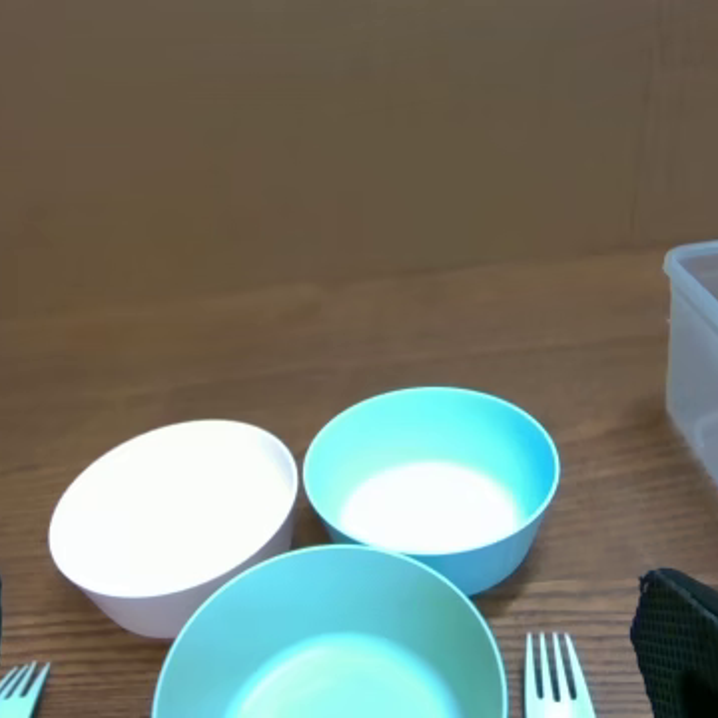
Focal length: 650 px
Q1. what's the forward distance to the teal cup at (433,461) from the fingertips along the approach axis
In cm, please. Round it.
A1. 24

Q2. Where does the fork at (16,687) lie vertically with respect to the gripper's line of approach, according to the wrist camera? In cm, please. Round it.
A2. down: 18

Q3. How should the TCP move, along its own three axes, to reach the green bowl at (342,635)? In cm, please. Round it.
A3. right: 1, then down: 15, then forward: 12

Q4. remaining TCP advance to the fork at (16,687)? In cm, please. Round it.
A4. 12

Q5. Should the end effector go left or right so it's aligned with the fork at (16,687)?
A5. left

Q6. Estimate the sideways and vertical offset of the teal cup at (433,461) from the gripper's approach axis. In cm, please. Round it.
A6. right: 6, then down: 14

